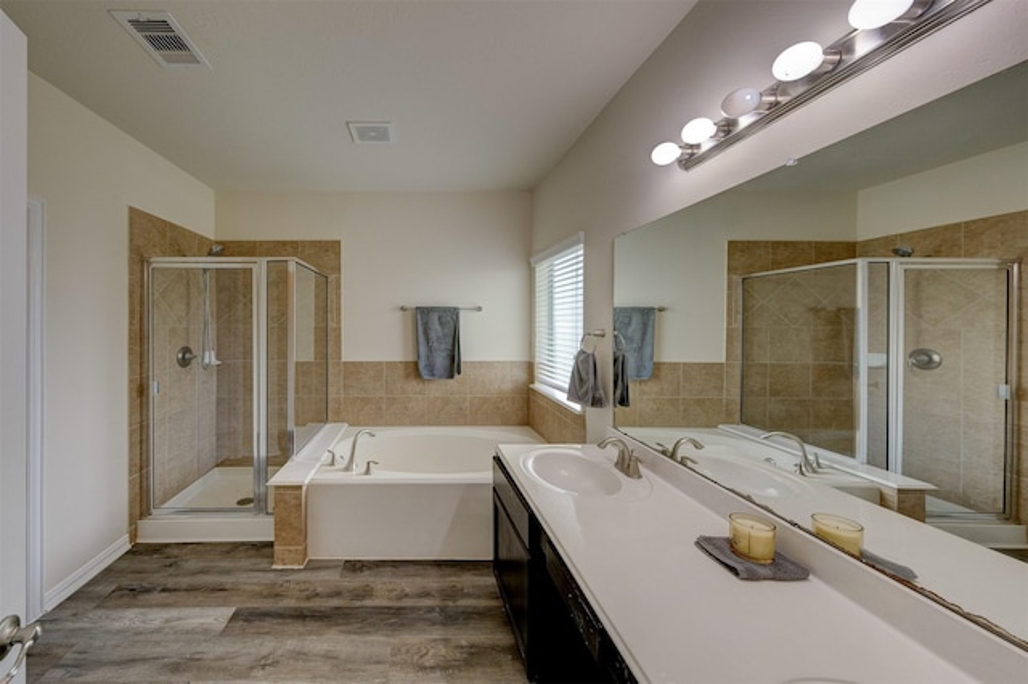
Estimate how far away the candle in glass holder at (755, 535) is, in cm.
104.5
